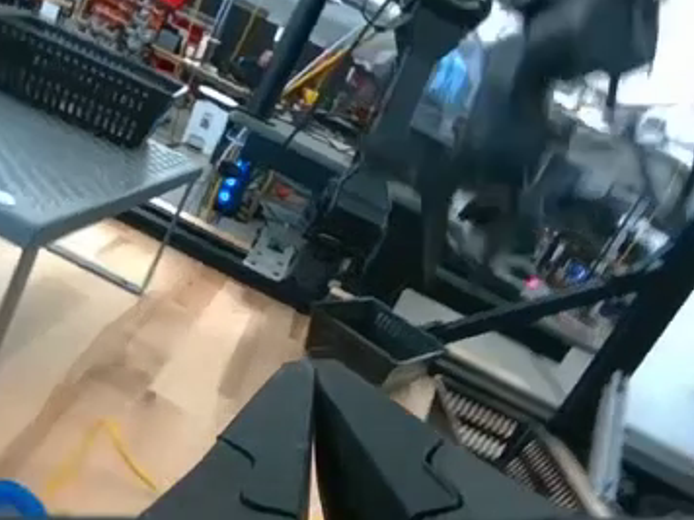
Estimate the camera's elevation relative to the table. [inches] 9.5 in
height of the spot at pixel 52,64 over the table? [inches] 6.7 in
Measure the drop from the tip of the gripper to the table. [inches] 7.7 in
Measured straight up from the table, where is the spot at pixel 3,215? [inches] 5.4 in
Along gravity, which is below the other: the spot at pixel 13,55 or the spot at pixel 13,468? The spot at pixel 13,468
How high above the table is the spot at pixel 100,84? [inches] 6.7 in
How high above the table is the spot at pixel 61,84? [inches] 6.3 in
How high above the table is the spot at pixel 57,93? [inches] 5.9 in
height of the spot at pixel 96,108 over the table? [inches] 6.0 in
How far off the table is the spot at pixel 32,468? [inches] 0.0 in
